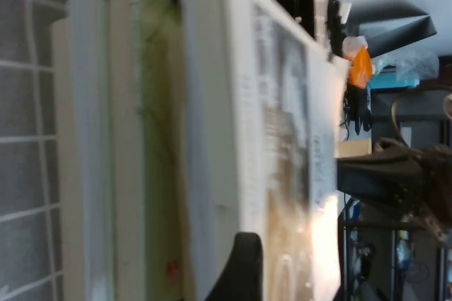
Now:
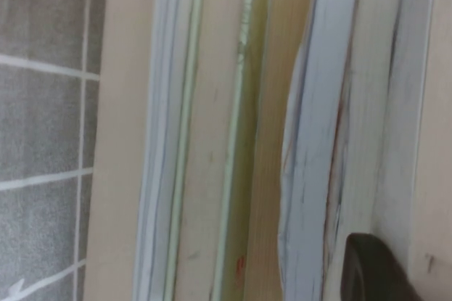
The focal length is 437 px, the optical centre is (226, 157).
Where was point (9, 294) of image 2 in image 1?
out of view
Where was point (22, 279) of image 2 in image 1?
[7, 285]
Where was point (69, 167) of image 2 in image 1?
[37, 205]
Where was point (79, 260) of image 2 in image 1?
[56, 271]
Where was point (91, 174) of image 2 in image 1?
[58, 208]
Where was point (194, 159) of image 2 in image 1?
[118, 191]
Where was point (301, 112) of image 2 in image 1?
[191, 148]
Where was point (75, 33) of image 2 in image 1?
[32, 112]
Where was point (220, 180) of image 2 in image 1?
[138, 204]
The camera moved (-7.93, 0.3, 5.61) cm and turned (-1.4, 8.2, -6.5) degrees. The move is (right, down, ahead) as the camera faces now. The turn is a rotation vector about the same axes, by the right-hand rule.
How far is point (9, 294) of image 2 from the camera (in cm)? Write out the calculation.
Same point in image 1: out of view, so can't triangulate
Depth by eye ~ 14.8 cm
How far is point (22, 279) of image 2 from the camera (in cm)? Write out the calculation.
Same point in image 1: (7, 285)
Lens distortion: small
With the camera's turn undone = (7, 285) rotated by (1.4, -8.2, 6.5) degrees = (-90, 253)
Shift in x = -90 - 22 = -112 px
Pixels from centre = -90 - 226 = -316 px
Depth = (focal length * move right - pixels from centre * move ahead) / shift = (437 * (-7.93) - (-316) * 5.61) / (-112) = (-3465.41 - (-1772.76)) / (-112) = -1692.65 / (-112) = 15.1 cm
